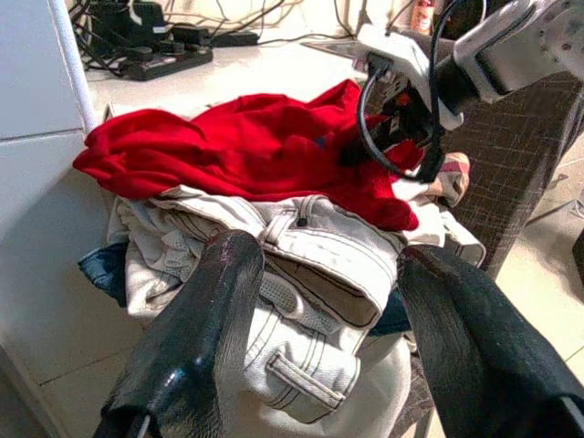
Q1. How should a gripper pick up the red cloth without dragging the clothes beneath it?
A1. Pinch a raised fold of the red cloth and lift it slowly straight up.

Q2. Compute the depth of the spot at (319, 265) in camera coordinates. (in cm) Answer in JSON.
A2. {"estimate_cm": 25.4}

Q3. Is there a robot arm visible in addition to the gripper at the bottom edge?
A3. Yes, another robot arm reaches in from the upper right.

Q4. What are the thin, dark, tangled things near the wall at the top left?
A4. Electrical cables

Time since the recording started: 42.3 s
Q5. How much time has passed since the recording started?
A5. 42.3 seconds have passed since the recording started.

